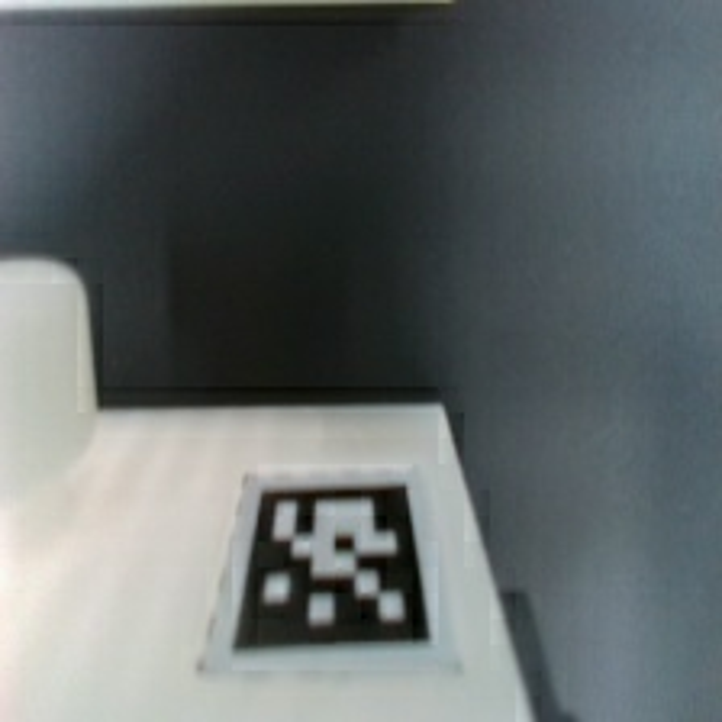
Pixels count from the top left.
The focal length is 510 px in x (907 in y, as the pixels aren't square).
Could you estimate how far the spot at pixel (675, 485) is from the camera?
Roughly 9 cm.
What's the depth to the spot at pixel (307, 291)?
The camera is 8 cm from the spot at pixel (307, 291).
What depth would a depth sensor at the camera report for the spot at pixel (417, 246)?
It's 8 cm away.
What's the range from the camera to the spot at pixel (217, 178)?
8 cm, roughly.
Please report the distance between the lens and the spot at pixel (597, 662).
Looks like 10 cm.
